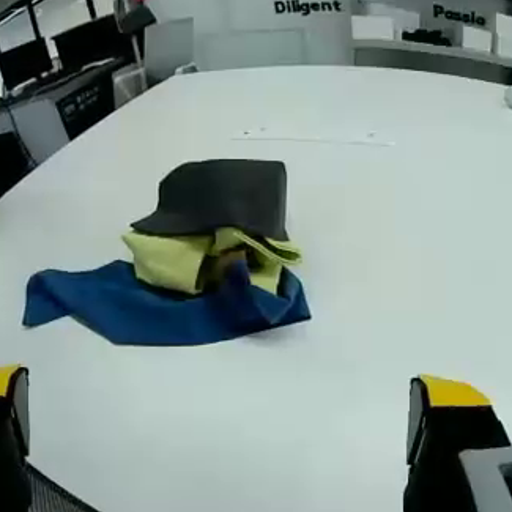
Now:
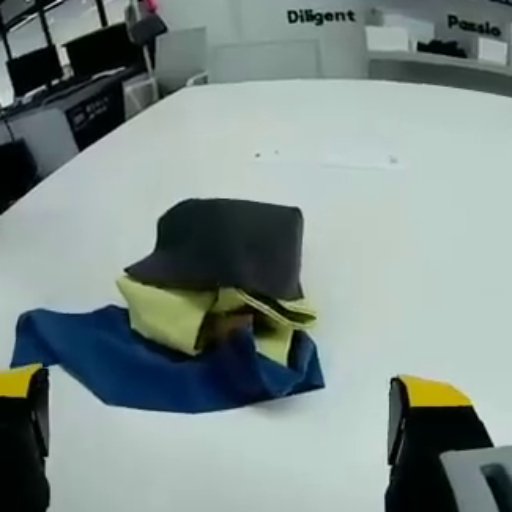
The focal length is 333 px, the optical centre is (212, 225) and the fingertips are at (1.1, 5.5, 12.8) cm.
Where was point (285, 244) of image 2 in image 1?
[272, 193]
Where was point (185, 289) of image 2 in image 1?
[185, 235]
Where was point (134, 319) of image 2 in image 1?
[139, 268]
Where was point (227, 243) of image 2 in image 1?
[222, 195]
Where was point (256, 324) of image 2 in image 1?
[250, 259]
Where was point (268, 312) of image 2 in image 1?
[259, 248]
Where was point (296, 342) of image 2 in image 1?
[284, 277]
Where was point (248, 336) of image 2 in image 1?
[243, 269]
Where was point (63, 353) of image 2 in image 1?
[73, 305]
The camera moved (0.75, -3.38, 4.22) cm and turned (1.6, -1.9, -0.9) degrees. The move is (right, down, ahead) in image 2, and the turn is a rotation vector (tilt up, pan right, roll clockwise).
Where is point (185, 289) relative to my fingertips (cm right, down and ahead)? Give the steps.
Same point in image 1: (185, 235)
Lens distortion: small
With the camera's turn undone = (185, 235) rotated by (-1.6, 1.9, 0.9) degrees = (196, 244)
Parallax in y = 244 − 289 = -45 px
Pixels from centre = 244 − 225 = 19 px
Depth = (focal length × move down − pixels from centre × move ahead) / parallax = (333 × (-3.38) − 19 × 4.22) / (-45) = (-1125.54 − 80.18) / (-45) = -1205.72 / (-45) = 26.8 cm
Right of the camera = (x − centre x) × depth / focal length = (185 − 212) × 26.8 / 333 = -2.2 cm
Down from the camera = (y − centre y) × depth / focal length = (289 − 225) × 26.8 / 333 = 5.2 cm
From the fingertips = (right, down, depth) − fingertips = (-2.2, 5.2, 26.8) − (1.1, 5.5, 12.8) = (-3.3, -0.3, 14.0) cm
Between the fingers? no
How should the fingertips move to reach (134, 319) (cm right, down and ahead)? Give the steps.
Same point in image 1: (139, 268)
Lens distortion: too large to triangulate
Depth by eye ≈ 29.6 cm
Right of the camera ≈ -7.2 cm
Down from the camera ≈ 8.7 cm
From the fingertips = (right, down, depth) − fingertips = (-7.2, 8.7, 29.6) − (1.1, 5.5, 12.8) = (-8.3, 3.2, 16.8) cm
Between the fingers? no
